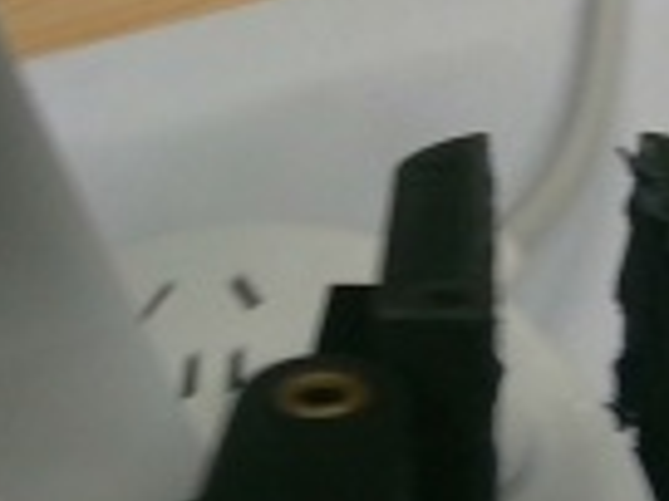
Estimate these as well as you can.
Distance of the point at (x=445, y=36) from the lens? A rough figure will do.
24 cm

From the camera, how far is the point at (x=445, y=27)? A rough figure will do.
25 cm

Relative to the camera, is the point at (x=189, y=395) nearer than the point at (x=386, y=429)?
no

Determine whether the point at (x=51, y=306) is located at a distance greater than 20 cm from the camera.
no

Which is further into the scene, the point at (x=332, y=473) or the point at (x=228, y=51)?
the point at (x=228, y=51)

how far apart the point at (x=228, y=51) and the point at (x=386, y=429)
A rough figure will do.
20 cm

